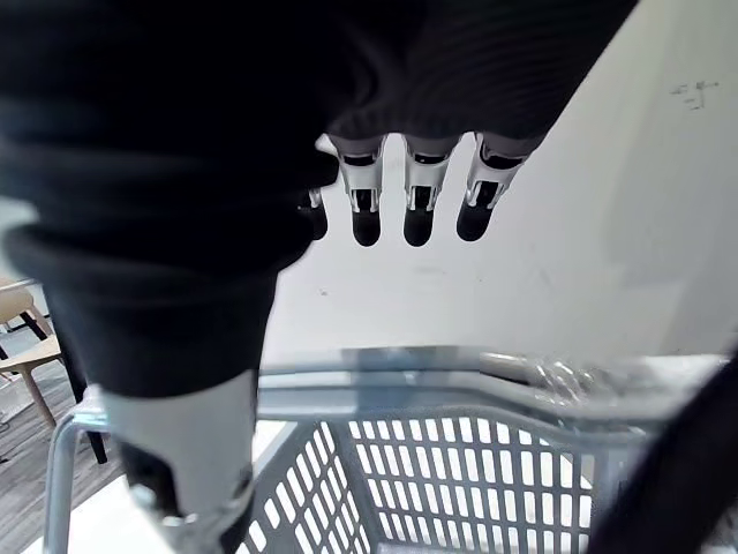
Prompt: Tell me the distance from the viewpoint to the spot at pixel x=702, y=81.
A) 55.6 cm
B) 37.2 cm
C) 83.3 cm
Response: B

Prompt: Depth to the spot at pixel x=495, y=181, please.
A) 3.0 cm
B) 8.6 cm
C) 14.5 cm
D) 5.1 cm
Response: C

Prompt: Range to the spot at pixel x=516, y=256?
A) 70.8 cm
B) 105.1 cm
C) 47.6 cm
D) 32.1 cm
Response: C

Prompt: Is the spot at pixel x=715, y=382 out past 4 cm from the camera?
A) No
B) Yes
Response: B

